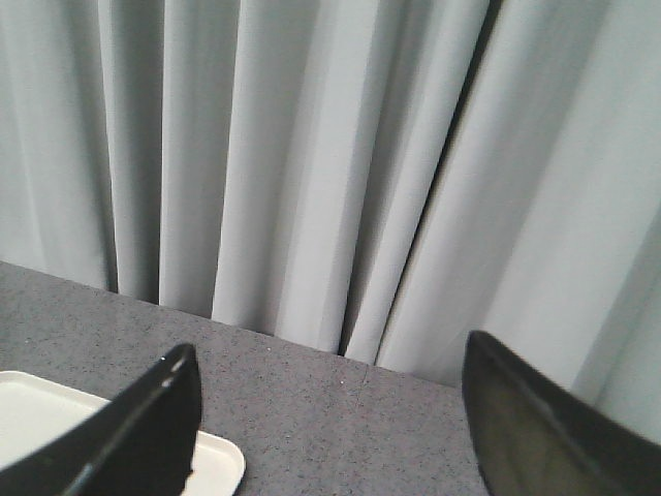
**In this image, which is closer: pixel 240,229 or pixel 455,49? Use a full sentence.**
Of pixel 240,229 and pixel 455,49, the camera is closer to pixel 455,49.

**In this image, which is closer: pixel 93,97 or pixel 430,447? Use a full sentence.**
Of pixel 93,97 and pixel 430,447, the camera is closer to pixel 430,447.

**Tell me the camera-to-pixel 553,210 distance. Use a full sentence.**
From the lens, pixel 553,210 is about 59.4 cm away.

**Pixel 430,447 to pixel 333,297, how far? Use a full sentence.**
As the crow flies, pixel 430,447 to pixel 333,297 is 20.9 cm.

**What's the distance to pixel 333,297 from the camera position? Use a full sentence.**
From the lens, pixel 333,297 is about 65.8 cm away.

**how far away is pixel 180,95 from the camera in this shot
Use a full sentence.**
From where the picture was taken, pixel 180,95 is about 61.7 cm away.

